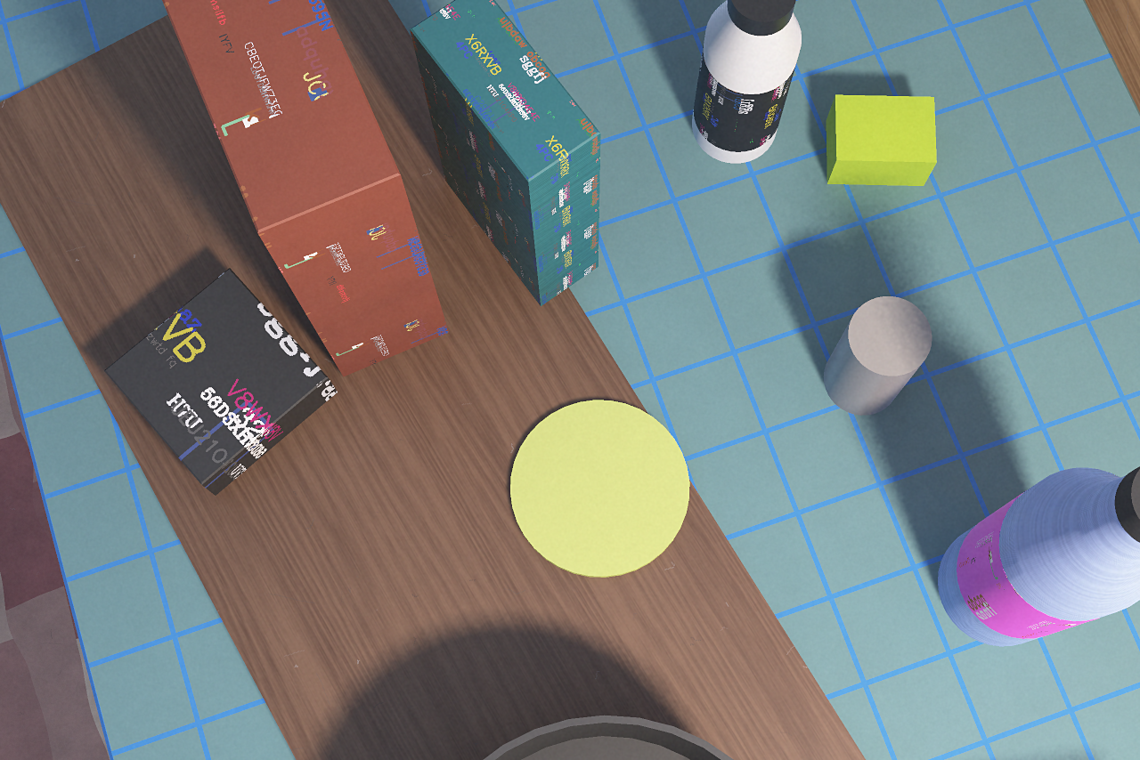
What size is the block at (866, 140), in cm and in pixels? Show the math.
Actual size ≈ 5.5 cm
Edges: (826, 140), (935, 140)
Size in the image = 935 - 826 = 109 px
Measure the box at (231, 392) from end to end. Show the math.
Actual size ≈ 8.2 cm
Edges: (168, 318), (275, 444)
Size in the image = √((275 - 168)² + (444 - 318)²) = 165 px
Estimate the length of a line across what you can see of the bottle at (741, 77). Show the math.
Actual size ≈ 4.4 cm
Edges: (699, 71), (789, 85)
Size in the image = √((789 - 699)² + (85 - 71)²) = 91 px
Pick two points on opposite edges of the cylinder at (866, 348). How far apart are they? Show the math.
Actual size ≈ 3.6 cm
Edges: (844, 332), (908, 379)
Size in the image = √((908 - 844)² + (379 - 332)²) = 79 px
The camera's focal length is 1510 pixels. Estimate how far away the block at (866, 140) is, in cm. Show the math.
Distance from the camera = focal length × actual size / size in the image = 1510 × 5.5 / 109 = 76.2 cm
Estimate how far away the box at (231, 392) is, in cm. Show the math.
Distance from the camera = focal length × actual size / size in the image = 1510 × 8.2 / 165 = 75.0 cm
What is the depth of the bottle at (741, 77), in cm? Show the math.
Distance from the camera = focal length × actual size / size in the image = 1510 × 4.4 / 91 = 73.0 cm
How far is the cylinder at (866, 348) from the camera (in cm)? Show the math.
Distance from the camera = focal length × actual size / size in the image = 1510 × 3.6 / 79 = 68.8 cm
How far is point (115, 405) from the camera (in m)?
0.769
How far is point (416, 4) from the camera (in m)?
0.829
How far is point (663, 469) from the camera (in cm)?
75.3
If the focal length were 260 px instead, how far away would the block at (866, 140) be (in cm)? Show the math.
Distance from the camera = focal length × actual size / size in the image = 260 × 5.5 / 109 = 13.1 cm
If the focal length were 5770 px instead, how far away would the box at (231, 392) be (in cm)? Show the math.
Distance from the camera = focal length × actual size / size in the image = 5770 × 8.2 / 165 = 286.8 cm
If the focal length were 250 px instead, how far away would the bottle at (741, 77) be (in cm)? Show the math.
Distance from the camera = focal length × actual size / size in the image = 250 × 4.4 / 91 = 12.1 cm
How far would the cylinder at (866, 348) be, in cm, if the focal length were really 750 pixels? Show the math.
Distance from the camera = focal length × actual size / size in the image = 750 × 3.6 / 79 = 34.2 cm
